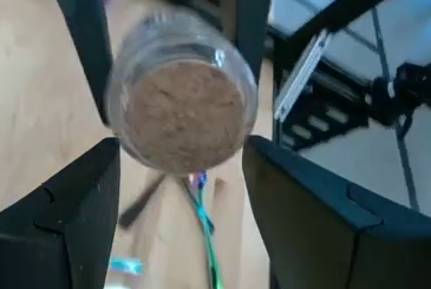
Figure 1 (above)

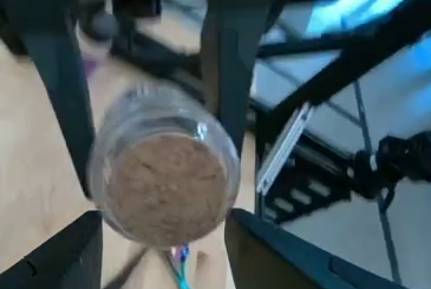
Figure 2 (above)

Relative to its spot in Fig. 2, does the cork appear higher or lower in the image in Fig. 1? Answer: higher
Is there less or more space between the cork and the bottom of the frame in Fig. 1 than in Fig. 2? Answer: more
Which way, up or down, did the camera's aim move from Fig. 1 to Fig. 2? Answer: up
